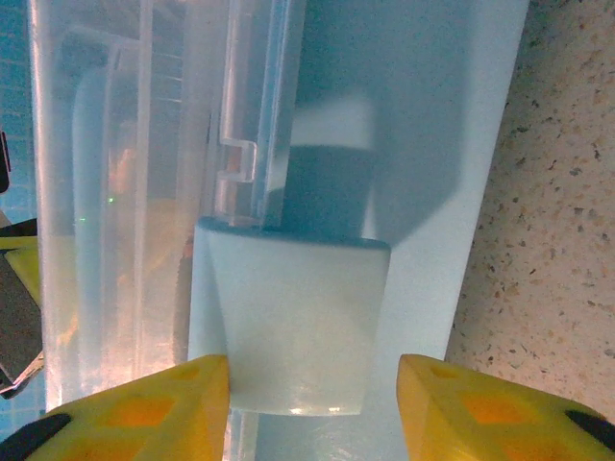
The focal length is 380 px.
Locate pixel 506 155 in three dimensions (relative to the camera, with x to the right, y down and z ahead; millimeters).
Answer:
(72, -29, 135)

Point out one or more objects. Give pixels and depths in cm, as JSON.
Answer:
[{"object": "blue latch", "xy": [294, 327], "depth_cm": 9.1}]

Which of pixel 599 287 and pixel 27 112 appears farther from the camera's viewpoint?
pixel 27 112

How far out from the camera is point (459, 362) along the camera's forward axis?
0.153 meters

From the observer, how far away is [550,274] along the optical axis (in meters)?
0.120

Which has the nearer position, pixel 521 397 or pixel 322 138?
pixel 521 397

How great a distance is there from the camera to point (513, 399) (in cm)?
6.8

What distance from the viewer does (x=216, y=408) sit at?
8.0cm

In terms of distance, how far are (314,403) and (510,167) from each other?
0.105 meters

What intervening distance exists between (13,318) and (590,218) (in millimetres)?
200

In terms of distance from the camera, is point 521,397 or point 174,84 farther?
point 174,84

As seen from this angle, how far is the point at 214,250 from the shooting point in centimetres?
8.8

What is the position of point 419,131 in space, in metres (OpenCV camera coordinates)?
(0.033, -0.031, 0.114)

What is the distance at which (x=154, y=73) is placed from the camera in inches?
3.84

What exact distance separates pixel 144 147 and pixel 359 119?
0.200 feet

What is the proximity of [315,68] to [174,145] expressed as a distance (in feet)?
0.146

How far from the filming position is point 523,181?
0.129 m

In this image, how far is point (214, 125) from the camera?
0.099m
